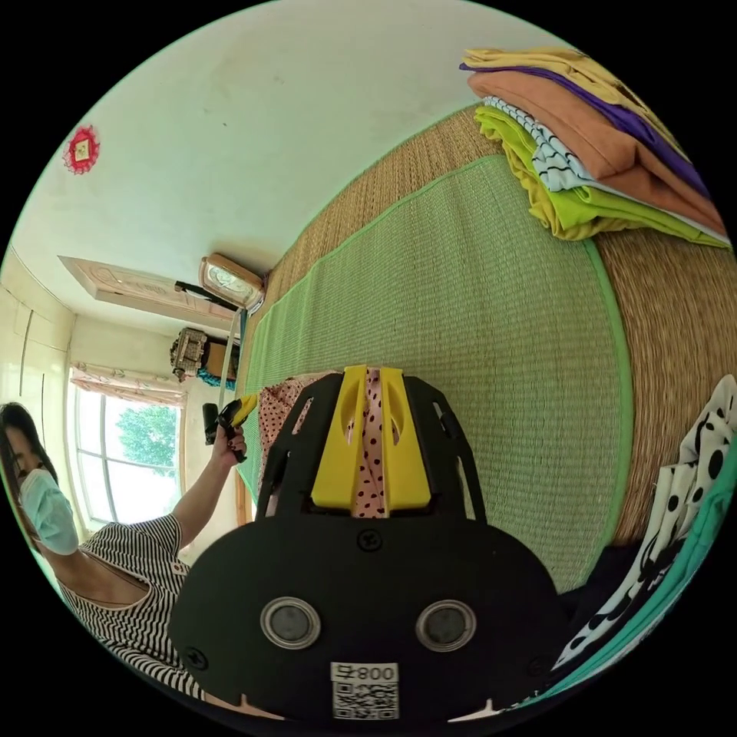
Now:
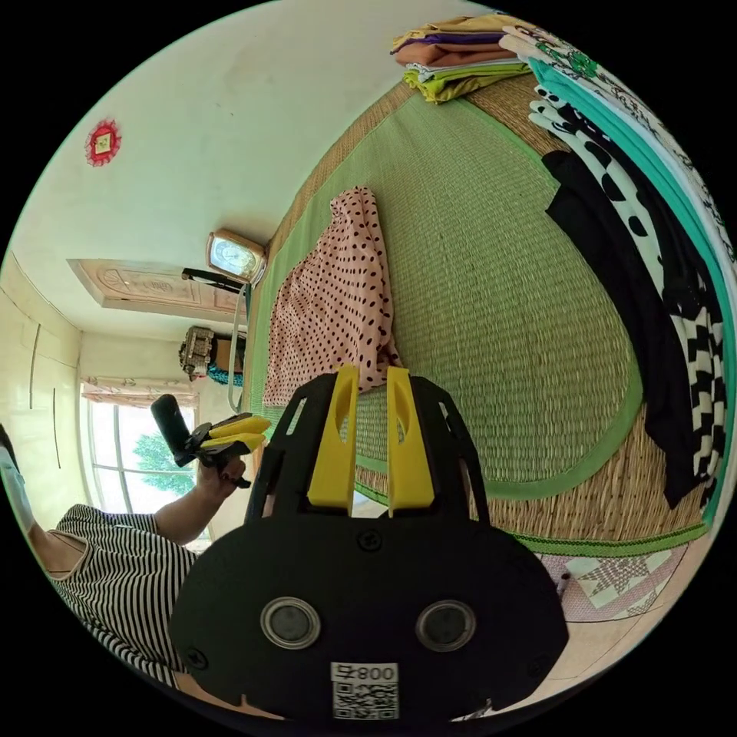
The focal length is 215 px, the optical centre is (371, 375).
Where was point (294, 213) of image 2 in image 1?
[297, 258]
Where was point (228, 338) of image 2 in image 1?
[222, 342]
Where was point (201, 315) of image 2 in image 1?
[195, 319]
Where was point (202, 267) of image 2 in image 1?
[195, 283]
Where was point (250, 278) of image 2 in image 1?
[246, 304]
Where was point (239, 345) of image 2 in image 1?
[233, 353]
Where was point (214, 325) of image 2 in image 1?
[208, 329]
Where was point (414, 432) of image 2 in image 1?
moved
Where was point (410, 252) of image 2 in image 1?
hidden
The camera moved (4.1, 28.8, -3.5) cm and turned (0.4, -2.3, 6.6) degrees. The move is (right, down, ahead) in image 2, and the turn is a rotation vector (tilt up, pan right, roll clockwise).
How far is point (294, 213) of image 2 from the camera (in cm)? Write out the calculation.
Match in image 1: (297, 258)
Lens distortion: too large to triangulate
Estimated depth ~ 68.8 cm
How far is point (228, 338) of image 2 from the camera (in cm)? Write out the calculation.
Match in image 1: (222, 342)
Lens distortion: too large to triangulate
Estimated depth ~ 244.2 cm
